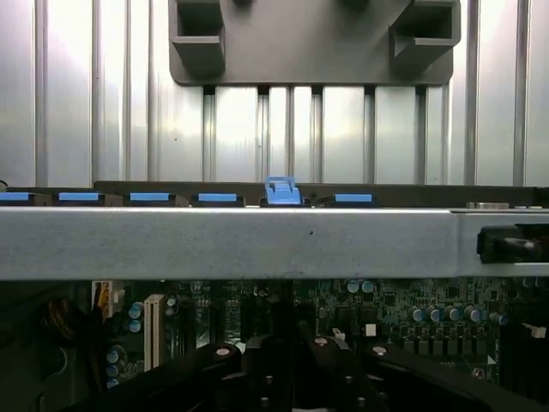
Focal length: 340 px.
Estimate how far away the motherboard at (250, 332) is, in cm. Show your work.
Real size ~ 27.2 cm
Opposite edges: (109, 334), (499, 330)
Size in pixels = sqrt((499 - 109)**2 + (334 - 330)**2) = 390 px
Depth = focal length * real size / size in pixels = 340 * 27.2 / 390 = 23.7 cm
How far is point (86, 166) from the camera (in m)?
0.240
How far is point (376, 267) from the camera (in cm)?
8.1
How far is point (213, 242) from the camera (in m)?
0.079
